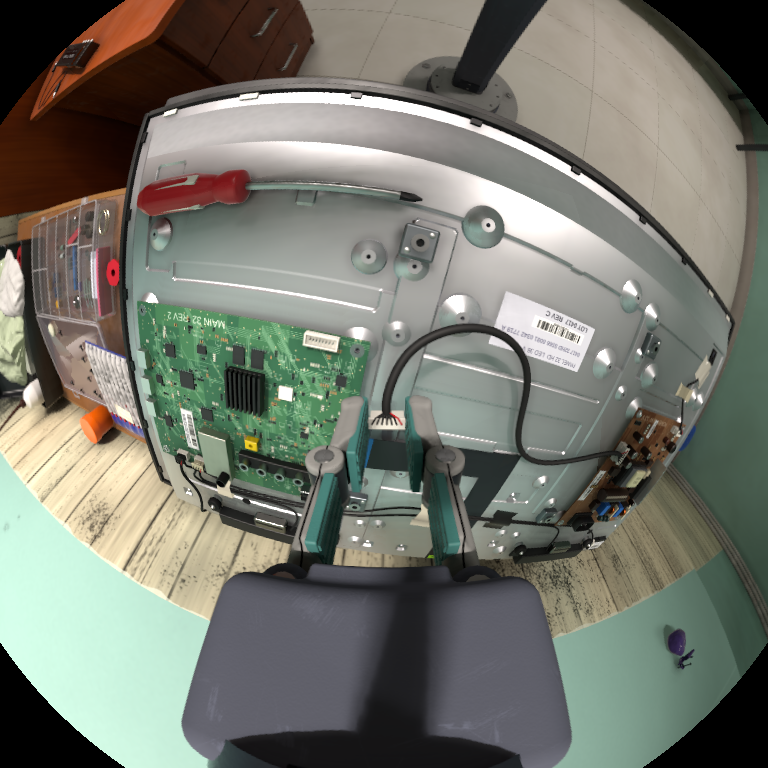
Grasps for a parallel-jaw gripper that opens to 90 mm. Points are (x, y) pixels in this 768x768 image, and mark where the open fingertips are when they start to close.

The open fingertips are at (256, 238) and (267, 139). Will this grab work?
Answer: Yes

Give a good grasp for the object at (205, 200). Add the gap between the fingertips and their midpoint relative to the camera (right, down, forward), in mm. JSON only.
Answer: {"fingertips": [[254, 221], [265, 156]], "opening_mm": 42, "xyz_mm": [-73, -115, 124]}

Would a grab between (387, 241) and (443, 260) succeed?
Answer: Yes

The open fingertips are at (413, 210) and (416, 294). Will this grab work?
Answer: No

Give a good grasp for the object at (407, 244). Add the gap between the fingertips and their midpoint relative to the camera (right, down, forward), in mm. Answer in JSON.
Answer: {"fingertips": [[379, 242], [450, 264]], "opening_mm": 43, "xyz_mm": [18, -74, 146]}

